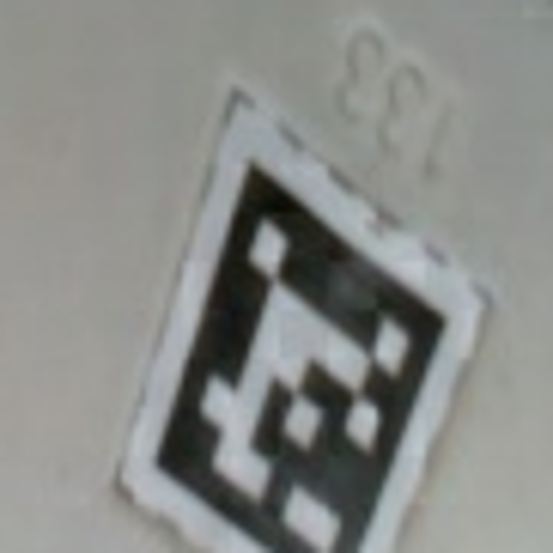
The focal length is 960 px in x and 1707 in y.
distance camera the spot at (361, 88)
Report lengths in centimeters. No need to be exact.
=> About 8 centimeters from the camera.
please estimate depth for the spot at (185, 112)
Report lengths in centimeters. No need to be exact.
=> It's roughly 8 centimeters from the lens.
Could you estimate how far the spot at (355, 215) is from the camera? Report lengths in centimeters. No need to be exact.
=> I'd estimate 8 centimeters.
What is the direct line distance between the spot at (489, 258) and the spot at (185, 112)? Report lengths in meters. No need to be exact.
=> Somewhere around 0.03 meters.
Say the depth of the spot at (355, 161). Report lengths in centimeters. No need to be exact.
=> Roughly 8 centimeters from the viewpoint.
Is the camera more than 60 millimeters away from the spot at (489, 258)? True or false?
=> True
